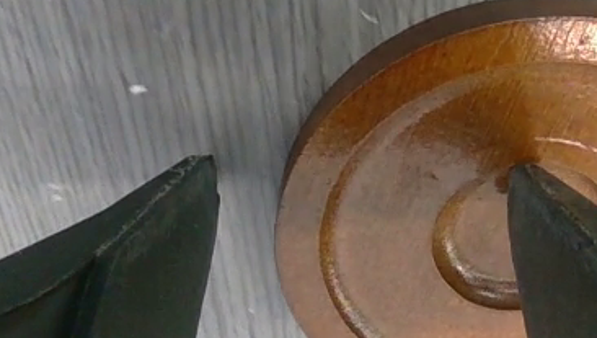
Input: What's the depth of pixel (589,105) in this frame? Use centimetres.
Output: ~13.3 centimeters
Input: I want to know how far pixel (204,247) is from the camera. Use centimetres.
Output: ~14.6 centimeters
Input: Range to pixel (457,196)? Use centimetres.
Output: ~14.8 centimeters
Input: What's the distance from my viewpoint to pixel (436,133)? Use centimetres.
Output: ~13.9 centimeters
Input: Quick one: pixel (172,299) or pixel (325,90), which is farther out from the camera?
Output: pixel (325,90)
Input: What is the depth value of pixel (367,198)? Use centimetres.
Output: ~14.9 centimeters
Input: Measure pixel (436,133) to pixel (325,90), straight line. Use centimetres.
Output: ~2.4 centimeters
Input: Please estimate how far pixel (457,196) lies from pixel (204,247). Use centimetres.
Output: ~5.3 centimeters
